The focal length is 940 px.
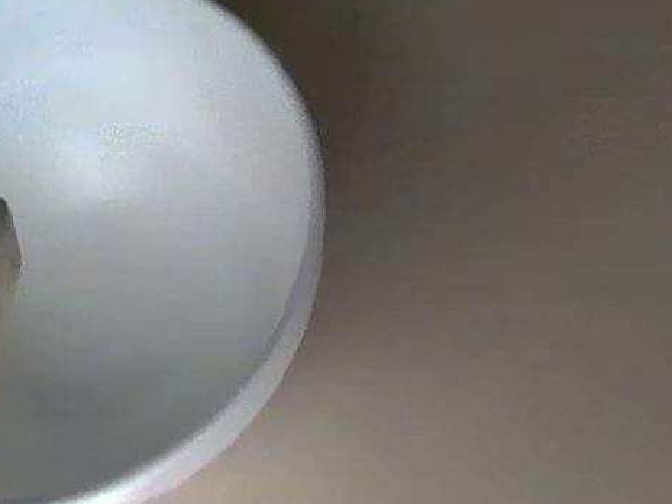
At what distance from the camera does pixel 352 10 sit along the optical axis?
0.268m

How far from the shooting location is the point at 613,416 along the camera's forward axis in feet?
0.709

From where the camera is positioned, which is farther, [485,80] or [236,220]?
[485,80]

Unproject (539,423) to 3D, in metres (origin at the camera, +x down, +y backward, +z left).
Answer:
(0.040, -0.217, -0.047)

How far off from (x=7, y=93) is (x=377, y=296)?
0.340 feet

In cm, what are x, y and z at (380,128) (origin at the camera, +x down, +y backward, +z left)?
(-3.3, -25.1, -1.1)

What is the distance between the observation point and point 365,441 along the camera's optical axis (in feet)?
0.713

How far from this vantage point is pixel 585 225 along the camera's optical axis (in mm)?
238

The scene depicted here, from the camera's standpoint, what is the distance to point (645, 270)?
0.760 ft

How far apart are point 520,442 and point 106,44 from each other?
0.133 metres

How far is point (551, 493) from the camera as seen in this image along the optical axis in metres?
0.209

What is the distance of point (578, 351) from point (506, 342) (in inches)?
0.67

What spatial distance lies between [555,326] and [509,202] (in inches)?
1.38

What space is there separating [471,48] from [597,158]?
0.153 ft

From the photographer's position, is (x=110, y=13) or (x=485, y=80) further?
(x=485, y=80)

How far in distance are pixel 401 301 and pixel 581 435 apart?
2.06 inches

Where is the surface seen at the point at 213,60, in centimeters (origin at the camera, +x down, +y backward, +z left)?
(-4.2, -20.5, 2.7)

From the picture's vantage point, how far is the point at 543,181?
0.800 ft

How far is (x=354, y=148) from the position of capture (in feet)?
0.814

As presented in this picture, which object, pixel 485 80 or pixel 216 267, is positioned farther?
pixel 485 80

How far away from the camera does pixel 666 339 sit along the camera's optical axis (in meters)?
0.224
